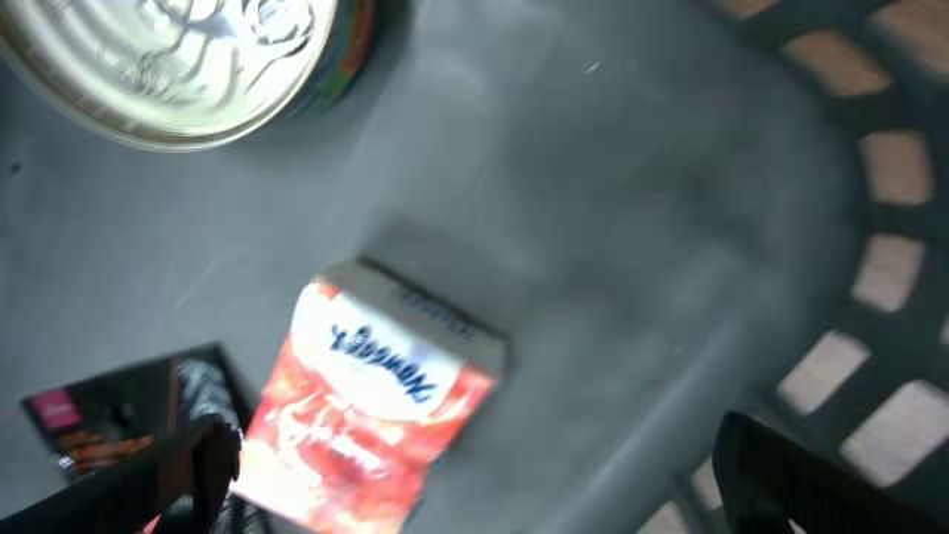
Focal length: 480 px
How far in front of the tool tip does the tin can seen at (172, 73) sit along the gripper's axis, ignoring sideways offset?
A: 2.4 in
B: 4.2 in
A
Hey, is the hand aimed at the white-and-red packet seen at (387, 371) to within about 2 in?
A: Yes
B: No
A
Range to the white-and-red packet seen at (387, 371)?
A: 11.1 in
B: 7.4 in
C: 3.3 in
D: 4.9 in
D
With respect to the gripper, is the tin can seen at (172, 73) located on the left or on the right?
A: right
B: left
B
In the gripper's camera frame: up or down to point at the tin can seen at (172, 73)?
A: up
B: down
A
